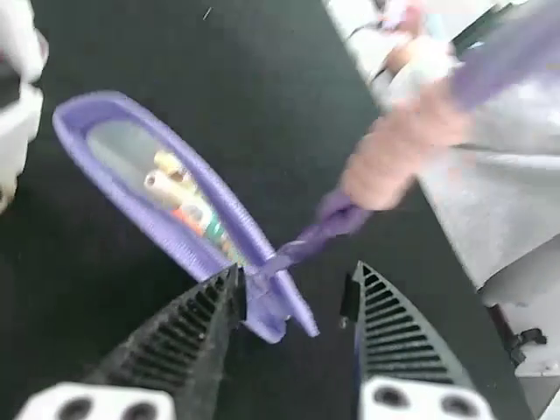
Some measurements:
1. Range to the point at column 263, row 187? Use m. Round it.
approximately 0.40m
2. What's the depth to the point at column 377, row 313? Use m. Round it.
approximately 0.10m
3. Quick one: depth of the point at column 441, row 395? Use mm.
approximately 71mm
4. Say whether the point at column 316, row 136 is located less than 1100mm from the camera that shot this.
yes
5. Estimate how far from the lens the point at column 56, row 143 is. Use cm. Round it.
approximately 31cm
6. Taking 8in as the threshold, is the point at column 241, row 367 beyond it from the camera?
yes
